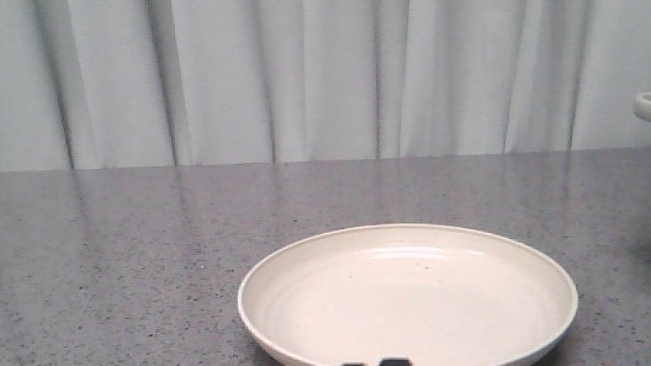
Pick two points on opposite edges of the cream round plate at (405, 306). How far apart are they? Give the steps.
Actual span: about 18.8 cm
Edge pixels: (240, 290), (570, 322)
Span in pixels = sqrt((570 - 240)^2 + (322 - 290)^2) = 332 px
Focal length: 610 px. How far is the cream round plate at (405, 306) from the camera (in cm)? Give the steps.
Distance = focal length * actual span / span in pixels = 610 * 18.8 / 332 = 34.5 cm
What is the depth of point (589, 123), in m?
0.759
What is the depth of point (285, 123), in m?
0.748
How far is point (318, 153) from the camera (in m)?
0.755
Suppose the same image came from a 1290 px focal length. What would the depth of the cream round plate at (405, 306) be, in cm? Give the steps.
Distance = focal length * actual span / span in pixels = 1290 * 18.8 / 332 = 73.0 cm
